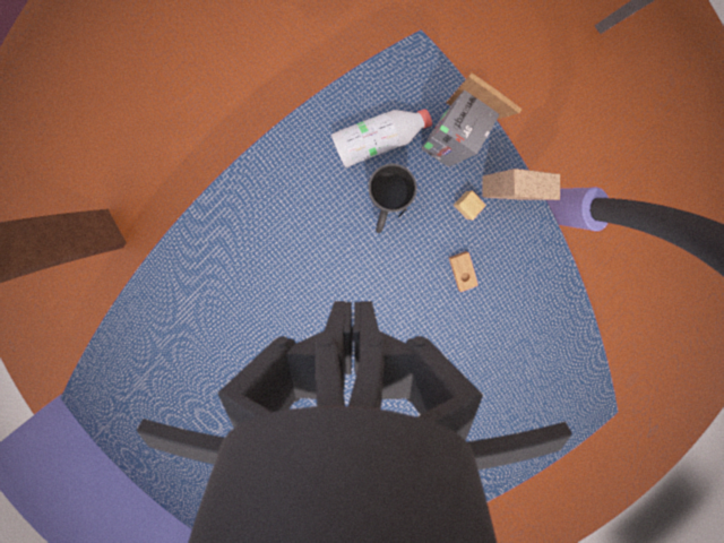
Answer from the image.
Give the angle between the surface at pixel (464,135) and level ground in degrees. 1
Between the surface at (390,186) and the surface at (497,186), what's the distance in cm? 17.7
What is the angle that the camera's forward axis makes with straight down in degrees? 13
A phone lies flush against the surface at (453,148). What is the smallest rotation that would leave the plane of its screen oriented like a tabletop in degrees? 90
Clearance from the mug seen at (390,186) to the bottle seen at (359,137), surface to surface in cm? 2.7
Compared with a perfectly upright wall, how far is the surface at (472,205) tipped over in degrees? 90
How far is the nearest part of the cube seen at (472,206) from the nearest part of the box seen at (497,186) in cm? 1.5
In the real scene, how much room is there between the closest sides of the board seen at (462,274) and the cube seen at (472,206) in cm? 5.8
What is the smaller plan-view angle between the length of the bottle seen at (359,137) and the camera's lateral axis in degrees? 22
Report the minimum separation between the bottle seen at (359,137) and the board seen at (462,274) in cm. 21.0
